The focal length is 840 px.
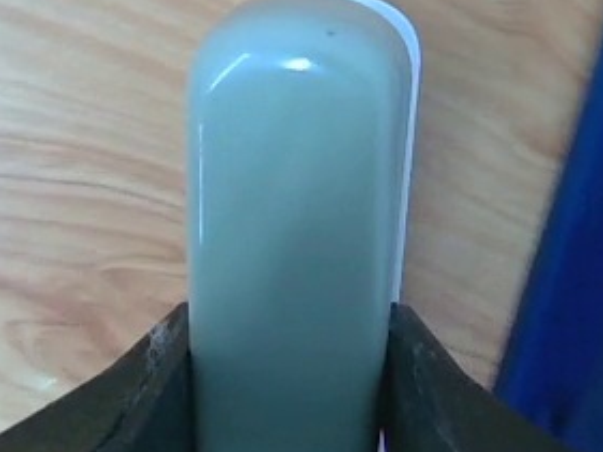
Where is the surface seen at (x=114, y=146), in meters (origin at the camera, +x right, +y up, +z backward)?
(-0.035, 0.015, -0.157)

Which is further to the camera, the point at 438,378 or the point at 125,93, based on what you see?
the point at 125,93

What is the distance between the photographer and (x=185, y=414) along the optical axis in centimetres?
12.2

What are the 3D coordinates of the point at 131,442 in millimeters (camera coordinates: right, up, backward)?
(-18, -23, -89)

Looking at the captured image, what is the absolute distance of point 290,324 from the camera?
116 millimetres

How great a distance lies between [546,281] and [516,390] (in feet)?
0.08

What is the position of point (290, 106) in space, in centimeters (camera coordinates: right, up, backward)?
(-0.1, 1.5, -10.2)

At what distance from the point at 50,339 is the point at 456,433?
0.332 feet

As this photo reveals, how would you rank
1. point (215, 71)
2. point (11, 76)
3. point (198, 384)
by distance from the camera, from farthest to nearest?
point (11, 76) → point (198, 384) → point (215, 71)

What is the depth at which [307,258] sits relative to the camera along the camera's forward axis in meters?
0.11

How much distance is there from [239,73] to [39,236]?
0.07 meters

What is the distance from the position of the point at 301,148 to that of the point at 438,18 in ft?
0.22

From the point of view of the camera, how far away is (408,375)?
0.11 m

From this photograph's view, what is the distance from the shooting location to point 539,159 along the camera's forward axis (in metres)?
0.17

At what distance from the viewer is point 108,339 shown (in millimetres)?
166

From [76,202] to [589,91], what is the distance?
0.10 m

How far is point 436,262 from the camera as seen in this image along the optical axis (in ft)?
0.55

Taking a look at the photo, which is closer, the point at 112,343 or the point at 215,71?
the point at 215,71

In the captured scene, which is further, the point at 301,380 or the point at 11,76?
the point at 11,76

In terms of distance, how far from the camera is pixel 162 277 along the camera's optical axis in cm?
16.4

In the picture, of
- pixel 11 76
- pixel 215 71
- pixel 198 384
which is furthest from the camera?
pixel 11 76

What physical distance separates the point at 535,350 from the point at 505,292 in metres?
0.01

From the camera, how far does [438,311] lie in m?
0.17
